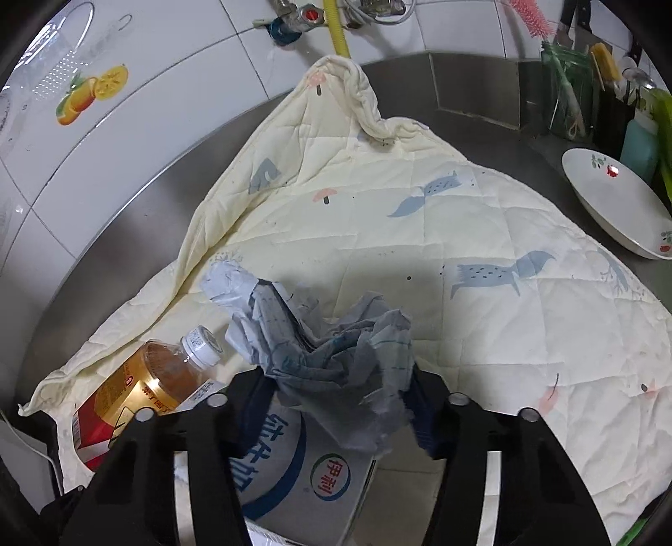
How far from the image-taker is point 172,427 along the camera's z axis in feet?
0.209

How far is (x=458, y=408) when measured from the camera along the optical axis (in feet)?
0.228

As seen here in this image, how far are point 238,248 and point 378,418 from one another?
0.234m

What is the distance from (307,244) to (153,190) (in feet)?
0.645

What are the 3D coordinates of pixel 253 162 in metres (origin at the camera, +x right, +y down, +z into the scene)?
(-0.086, -0.131, 0.243)

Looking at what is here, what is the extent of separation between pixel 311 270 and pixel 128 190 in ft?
0.810

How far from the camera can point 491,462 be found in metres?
0.092

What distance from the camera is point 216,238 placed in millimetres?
258

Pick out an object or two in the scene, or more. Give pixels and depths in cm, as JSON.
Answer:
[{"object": "quilt", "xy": [483, 261], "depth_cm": 16.4}, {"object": "crumpled paper", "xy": [332, 357], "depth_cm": 9.3}]

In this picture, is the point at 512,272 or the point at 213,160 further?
the point at 213,160

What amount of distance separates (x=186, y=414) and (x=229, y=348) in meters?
0.127

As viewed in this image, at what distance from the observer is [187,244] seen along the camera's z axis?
229 millimetres

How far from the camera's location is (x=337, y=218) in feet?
0.788

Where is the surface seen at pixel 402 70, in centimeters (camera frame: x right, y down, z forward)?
(11.1, -35.1, 30.0)

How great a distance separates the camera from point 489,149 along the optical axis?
26.1cm

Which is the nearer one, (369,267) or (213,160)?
(369,267)

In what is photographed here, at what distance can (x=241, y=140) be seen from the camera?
0.840 ft

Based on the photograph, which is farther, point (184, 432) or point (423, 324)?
point (423, 324)
